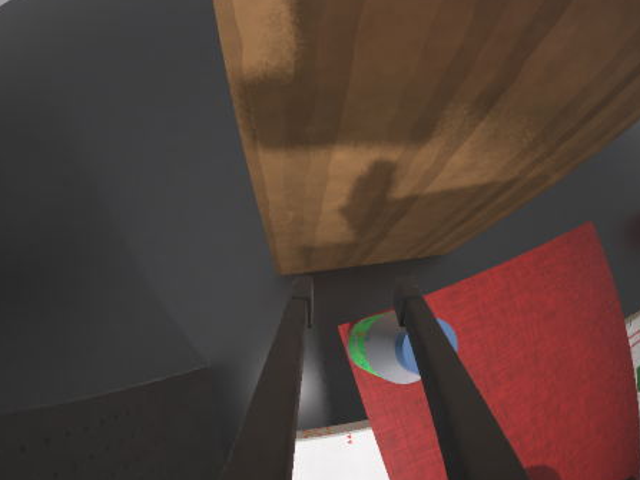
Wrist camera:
Seen from the camera, the spot at pixel <398, 208> lies at a depth of 66 cm.
The spot at pixel <546, 58> and the bottle at <387, 347> are 35 cm apart.
From the spot at pixel <398, 208> to the spot at pixel <241, 69> it is 48 cm.
For the spot at pixel <241, 69> versus the bottle at <387, 347>, the deeper object is the spot at pixel <241, 69>.
